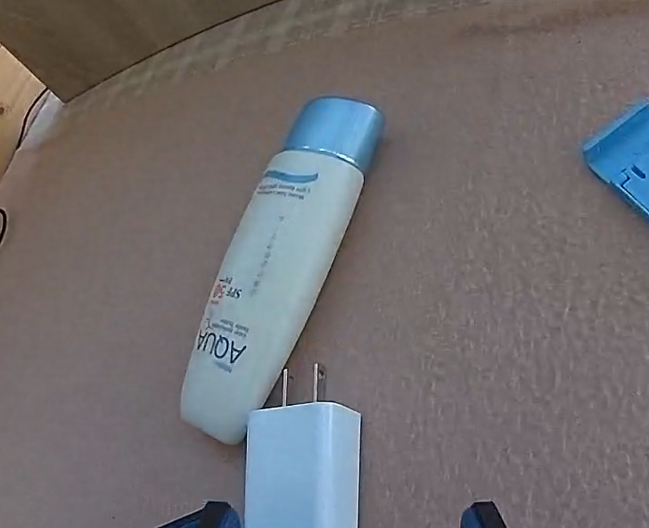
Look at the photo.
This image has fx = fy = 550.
Using depth, how far is the spot at 236,119 from the spot at 75,511?
=> 9.1 inches
How much farther away does the spot at 75,511 sit than the spot at 349,343?
=> 1.8 inches
Quick one: how much further out is the spot at 466,16 than the spot at 365,449?
=> 2.8 inches
